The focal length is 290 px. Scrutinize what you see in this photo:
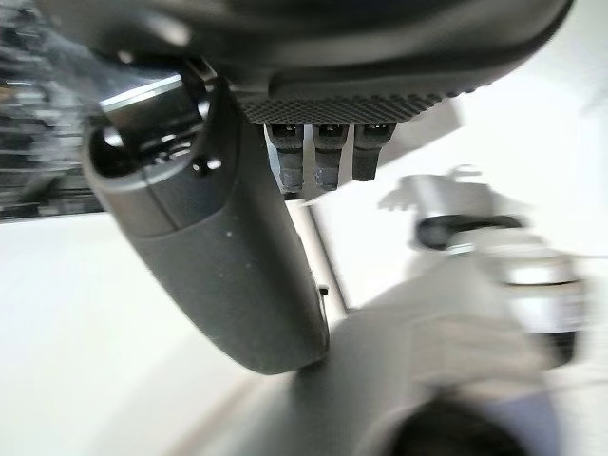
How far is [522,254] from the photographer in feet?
0.710

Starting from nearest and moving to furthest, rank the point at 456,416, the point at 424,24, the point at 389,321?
the point at 424,24
the point at 456,416
the point at 389,321

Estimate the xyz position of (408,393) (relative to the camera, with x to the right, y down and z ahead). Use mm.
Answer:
(35, 52, 96)

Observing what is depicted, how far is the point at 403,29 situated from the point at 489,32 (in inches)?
0.56

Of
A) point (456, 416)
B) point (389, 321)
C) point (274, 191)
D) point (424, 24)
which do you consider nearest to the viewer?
point (424, 24)

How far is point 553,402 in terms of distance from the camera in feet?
0.317

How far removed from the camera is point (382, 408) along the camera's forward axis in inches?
3.67

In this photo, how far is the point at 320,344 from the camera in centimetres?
9.9

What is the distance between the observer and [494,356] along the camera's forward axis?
11.0cm

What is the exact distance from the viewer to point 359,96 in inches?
2.39

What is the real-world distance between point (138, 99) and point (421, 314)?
5.23 inches

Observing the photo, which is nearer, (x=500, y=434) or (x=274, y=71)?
(x=274, y=71)

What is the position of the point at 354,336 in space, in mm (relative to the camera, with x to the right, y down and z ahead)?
(23, 43, 125)

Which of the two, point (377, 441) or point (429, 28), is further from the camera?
point (377, 441)

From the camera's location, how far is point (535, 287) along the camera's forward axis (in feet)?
0.696

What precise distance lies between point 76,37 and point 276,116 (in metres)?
0.041

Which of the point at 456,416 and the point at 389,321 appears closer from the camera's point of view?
the point at 456,416

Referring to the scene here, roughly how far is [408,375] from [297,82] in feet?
0.327

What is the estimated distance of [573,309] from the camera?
0.700ft

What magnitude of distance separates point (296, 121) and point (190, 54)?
38mm

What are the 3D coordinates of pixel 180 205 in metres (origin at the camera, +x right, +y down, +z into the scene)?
(-0.021, -0.006, 0.049)

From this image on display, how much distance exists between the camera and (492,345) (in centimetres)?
11.5

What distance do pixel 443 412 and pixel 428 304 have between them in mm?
65
